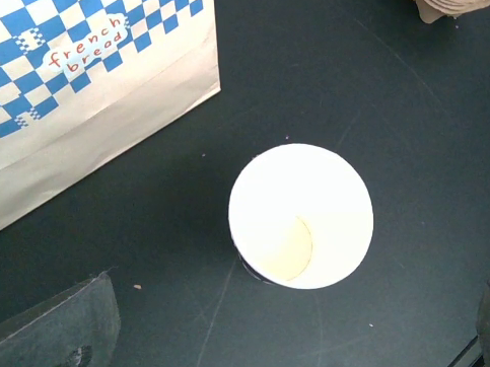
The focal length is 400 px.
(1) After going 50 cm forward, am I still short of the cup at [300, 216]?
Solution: no
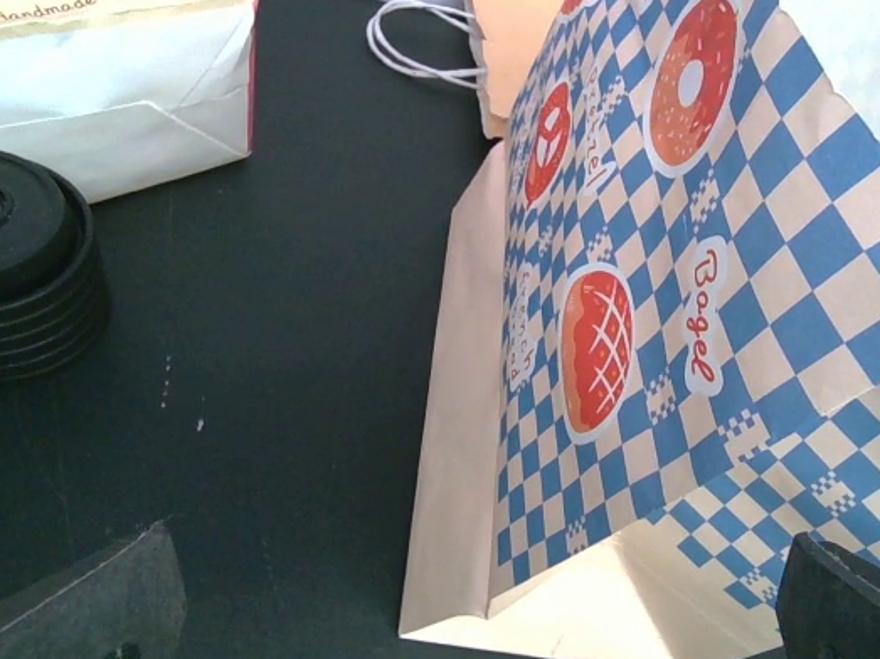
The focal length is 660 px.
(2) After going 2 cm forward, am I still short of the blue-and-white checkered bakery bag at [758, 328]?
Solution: yes
